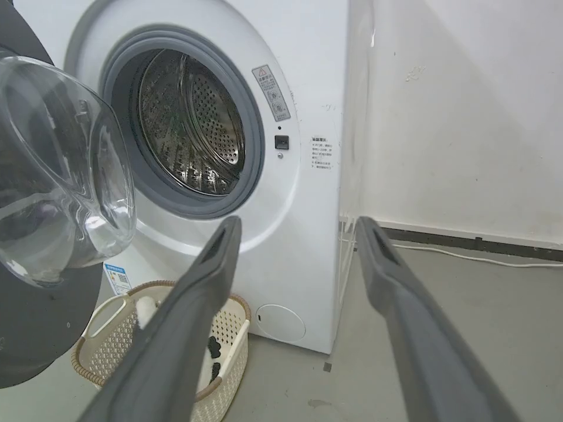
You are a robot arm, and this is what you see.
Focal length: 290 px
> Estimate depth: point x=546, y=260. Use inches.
~33.8 inches
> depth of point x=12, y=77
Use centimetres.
~29.8 centimetres
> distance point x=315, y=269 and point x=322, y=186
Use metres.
~0.161 metres
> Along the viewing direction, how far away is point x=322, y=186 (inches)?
~17.2 inches
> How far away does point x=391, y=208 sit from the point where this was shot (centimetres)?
~97.4 centimetres
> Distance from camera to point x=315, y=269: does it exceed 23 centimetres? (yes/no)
yes
